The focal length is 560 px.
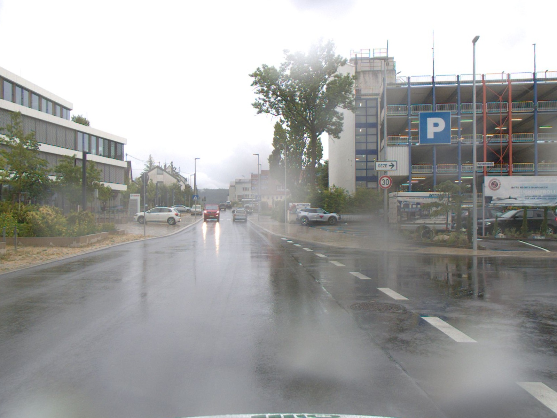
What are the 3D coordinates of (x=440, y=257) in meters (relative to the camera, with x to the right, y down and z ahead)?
(6.74, 1.91, 23.49)

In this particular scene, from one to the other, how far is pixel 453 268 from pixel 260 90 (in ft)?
123

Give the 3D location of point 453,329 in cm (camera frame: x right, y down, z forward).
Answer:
(223, 147, 726)

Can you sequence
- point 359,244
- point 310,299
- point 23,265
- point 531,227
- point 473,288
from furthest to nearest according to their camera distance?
point 531,227 > point 359,244 > point 473,288 > point 23,265 > point 310,299

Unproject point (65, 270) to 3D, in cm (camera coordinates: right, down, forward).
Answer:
(-825, 226, 2163)

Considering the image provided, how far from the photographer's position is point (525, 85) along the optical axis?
198 ft

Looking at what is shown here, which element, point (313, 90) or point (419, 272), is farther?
point (313, 90)

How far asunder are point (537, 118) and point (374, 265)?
46.0 meters

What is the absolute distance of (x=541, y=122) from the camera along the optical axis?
6494 centimetres

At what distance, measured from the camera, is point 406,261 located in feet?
86.8

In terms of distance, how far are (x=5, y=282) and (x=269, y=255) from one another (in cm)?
5871

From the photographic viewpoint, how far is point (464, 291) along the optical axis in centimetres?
2394

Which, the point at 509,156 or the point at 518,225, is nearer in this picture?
the point at 518,225

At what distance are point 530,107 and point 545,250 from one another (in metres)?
42.7

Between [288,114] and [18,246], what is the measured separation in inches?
1713

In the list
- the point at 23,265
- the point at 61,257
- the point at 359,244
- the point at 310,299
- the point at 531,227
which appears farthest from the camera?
the point at 531,227

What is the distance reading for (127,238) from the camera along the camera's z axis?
90.6 feet

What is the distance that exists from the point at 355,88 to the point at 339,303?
59.9 m

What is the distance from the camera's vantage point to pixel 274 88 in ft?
193

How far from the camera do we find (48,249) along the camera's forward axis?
19917 millimetres

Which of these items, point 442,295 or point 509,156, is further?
point 509,156

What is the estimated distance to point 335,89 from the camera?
5590 centimetres

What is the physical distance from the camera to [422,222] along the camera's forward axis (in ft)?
86.9
